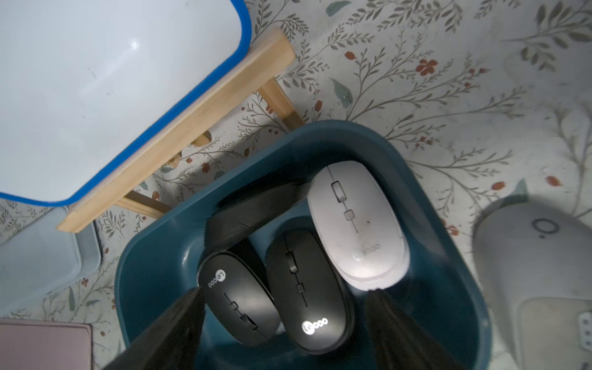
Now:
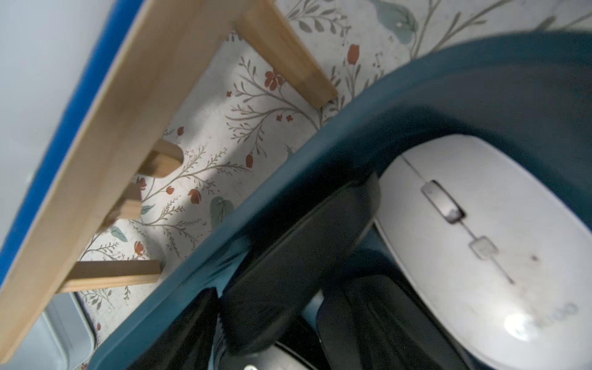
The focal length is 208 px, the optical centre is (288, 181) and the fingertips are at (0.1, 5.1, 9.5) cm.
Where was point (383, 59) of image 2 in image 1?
[333, 113]
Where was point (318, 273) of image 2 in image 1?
[265, 216]
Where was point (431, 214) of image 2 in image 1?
[332, 196]
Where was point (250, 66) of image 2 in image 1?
[259, 96]
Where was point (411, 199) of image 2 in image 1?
[326, 188]
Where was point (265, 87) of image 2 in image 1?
[266, 110]
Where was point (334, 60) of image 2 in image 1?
[307, 106]
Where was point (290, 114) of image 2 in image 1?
[277, 130]
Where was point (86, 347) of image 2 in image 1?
[94, 262]
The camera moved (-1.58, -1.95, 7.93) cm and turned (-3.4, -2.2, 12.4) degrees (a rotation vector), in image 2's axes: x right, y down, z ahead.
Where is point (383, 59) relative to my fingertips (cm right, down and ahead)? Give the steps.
Same point in image 1: (333, 113)
Lens distortion: small
With the camera's turn undone = (333, 113) rotated by (3.4, 2.2, -12.4) degrees = (325, 89)
Disparity in x = 325 − 383 = -58 px
Pixels from centre = 325 − 288 = 37 px
Depth = (focal length × move right − pixels from centre × move ahead) / disparity = (208 × (-1.58) − 37 × 7.93) / (-58) = (-328.64 − 293.41) / (-58) = -622.05 / (-58) = 10.7 cm
Right of the camera ≈ 5.0 cm
Down from the camera ≈ -5.9 cm
From the fingertips = (right, down, depth) − fingertips = (5.0, -5.9, 10.7) − (0.1, 5.1, 9.5) = (4.9, -11.0, 1.2) cm
Between the fingers? no
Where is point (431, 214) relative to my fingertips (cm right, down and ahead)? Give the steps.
Same point in image 1: (332, 196)
Lens distortion: small
With the camera's turn undone = (332, 196) rotated by (3.4, 2.2, -12.4) degrees = (341, 173)
Disparity in x = 341 − 431 = -90 px
Pixels from centre = 341 − 288 = 53 px
Depth = (focal length × move right − pixels from centre × move ahead) / disparity = (208 × (-1.58) − 53 × 7.93) / (-90) = (-328.64 − 420.29) / (-90) = -748.93 / (-90) = 8.3 cm
Right of the camera = (x − centre x) × depth / focal length = (431 − 288) × 8.3 / 208 = 5.7 cm
Down from the camera = (y − centre y) × depth / focal length = (214 − 181) × 8.3 / 208 = 1.3 cm
From the fingertips = (right, down, depth) − fingertips = (5.7, 1.3, 8.3) − (0.1, 5.1, 9.5) = (5.6, -3.8, -1.2) cm
Between the fingers? no
